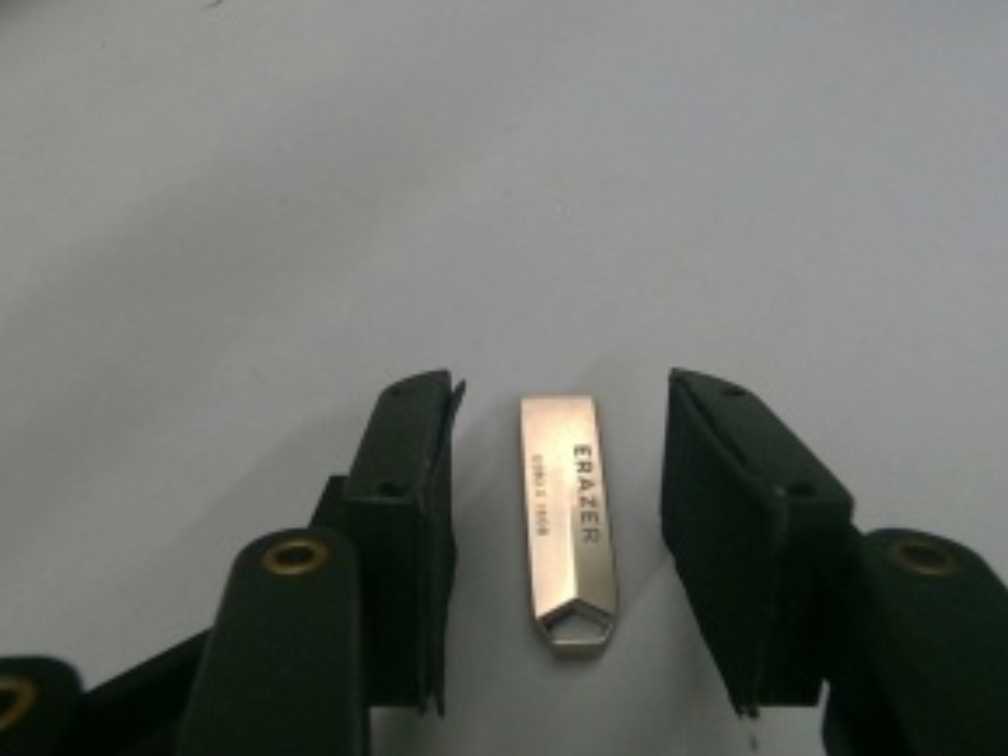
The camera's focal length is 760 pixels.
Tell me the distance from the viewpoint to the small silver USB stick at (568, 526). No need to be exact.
about 11 cm
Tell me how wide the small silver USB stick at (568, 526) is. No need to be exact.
about 1 cm
